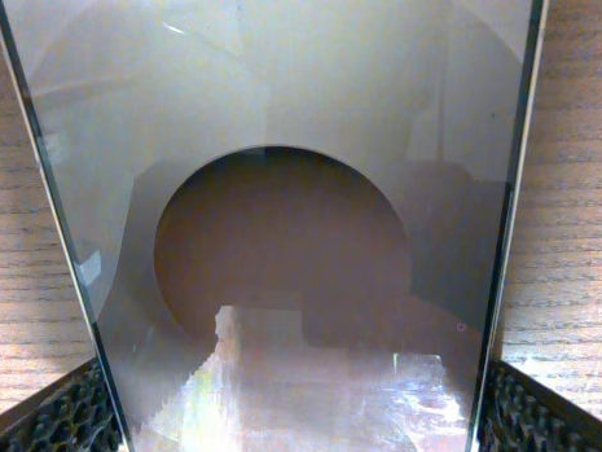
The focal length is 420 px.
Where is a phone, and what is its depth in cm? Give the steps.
Pixel: (280, 140)
Edge pixels: (60, 232), (508, 232)
Span in the image = 508 − 60 = 448 px
Real span ≈ 7.8 cm
Depth = focal length × real span / span in the image = 420 × 7.8 / 448 = 7.3 cm
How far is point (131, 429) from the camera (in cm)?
9.1
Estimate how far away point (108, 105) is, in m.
0.065
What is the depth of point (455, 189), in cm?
7.0
